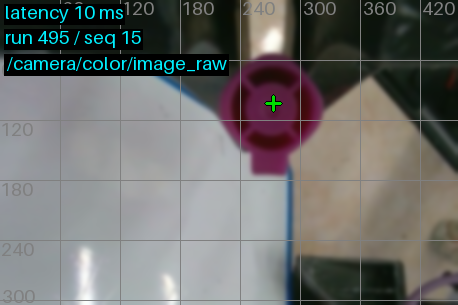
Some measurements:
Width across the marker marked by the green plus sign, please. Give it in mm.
18 millimeters.

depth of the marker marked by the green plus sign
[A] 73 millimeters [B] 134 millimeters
A

